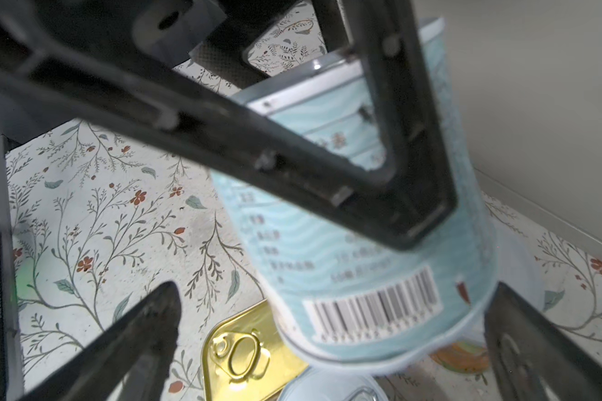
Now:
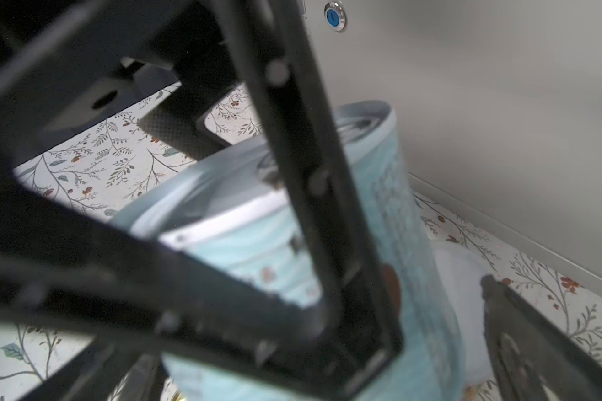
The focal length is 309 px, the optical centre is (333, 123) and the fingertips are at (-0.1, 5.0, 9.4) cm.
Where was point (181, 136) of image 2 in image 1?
[230, 66]
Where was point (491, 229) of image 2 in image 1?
[519, 207]
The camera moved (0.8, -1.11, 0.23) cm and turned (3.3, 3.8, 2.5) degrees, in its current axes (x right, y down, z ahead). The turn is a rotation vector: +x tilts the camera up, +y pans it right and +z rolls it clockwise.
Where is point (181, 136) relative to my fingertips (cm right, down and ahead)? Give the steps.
Same point in image 1: (230, 66)
Lens distortion: small, but non-square pixels can throw off triangulation
Estimated depth ≈ 11.9 cm
Right of the camera = (x − centre x) × depth ÷ focal length = (181 − 333) × 11.9 ÷ 309 = -5.9 cm
Down from the camera = (y − centre y) × depth ÷ focal length = (136 − 123) × 11.9 ÷ 309 = 0.5 cm
From the fingertips = (right, down, depth) − fingertips = (-5.9, 0.5, 11.9) − (-0.1, 5.0, 9.4) = (-5.8, -4.5, 2.5) cm
Would the fingertips close on that exact spot? no
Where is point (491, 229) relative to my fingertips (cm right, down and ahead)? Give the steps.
Same point in image 1: (519, 207)
Lens distortion: small, but non-square pixels can throw off triangulation
Estimated depth ≈ 29.9 cm
Right of the camera ≈ 15.4 cm
Down from the camera ≈ 9.7 cm
From the fingertips = (right, down, depth) − fingertips = (15.4, 9.7, 29.9) − (-0.1, 5.0, 9.4) = (15.5, 4.7, 20.5) cm
Would the fingertips close on that exact spot? no
